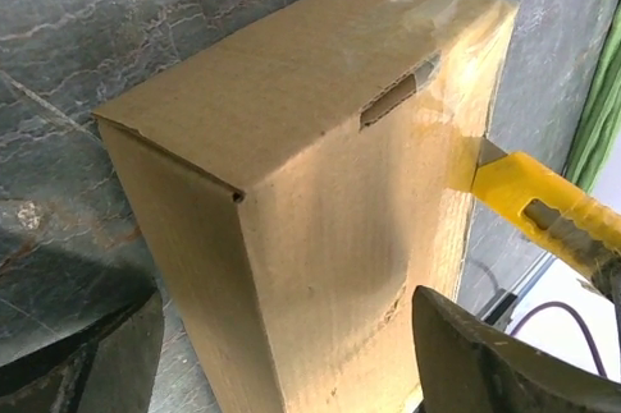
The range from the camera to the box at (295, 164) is 8.6 cm.
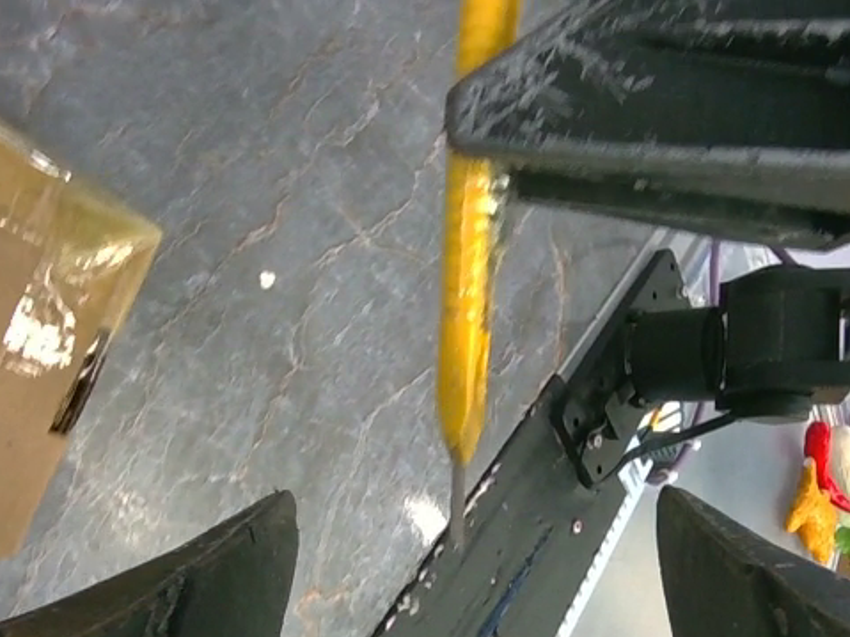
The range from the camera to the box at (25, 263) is 16.4 cm.
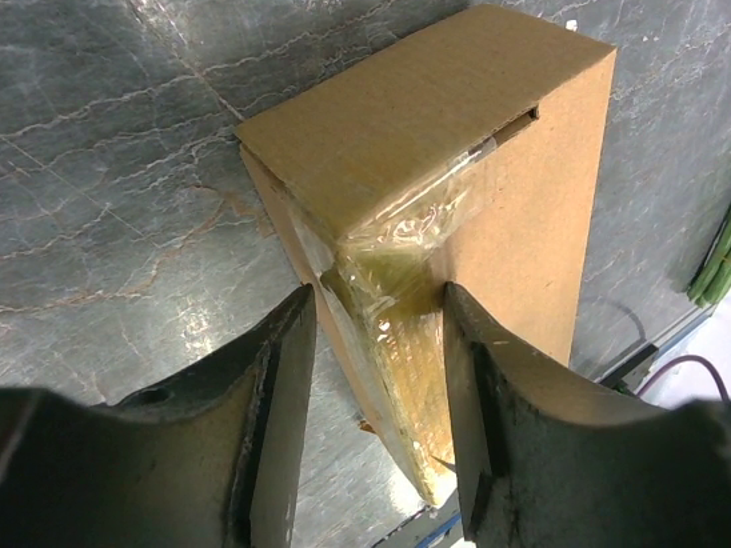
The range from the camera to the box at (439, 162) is 11.5 cm.
